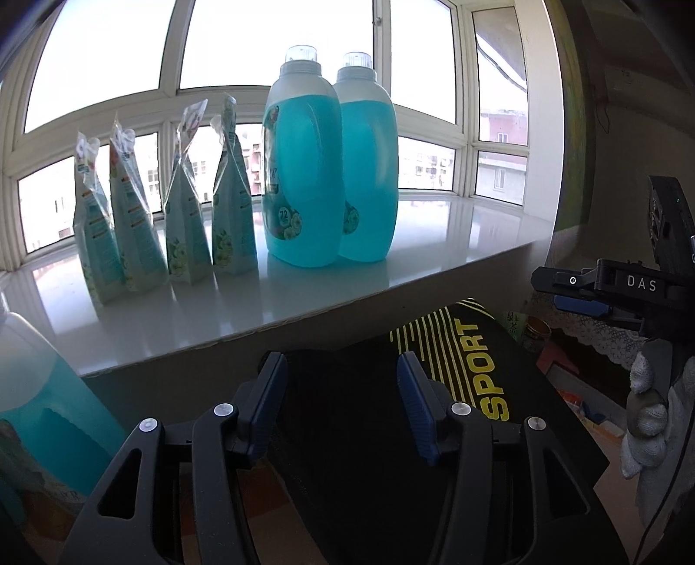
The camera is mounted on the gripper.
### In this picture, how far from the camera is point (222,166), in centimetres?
26.2 cm.

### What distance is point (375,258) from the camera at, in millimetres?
365 mm.

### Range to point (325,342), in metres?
0.263 m.

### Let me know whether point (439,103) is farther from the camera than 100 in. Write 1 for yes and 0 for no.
0

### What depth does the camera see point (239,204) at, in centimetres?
28.4 cm.

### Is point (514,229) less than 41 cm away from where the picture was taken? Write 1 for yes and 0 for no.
0

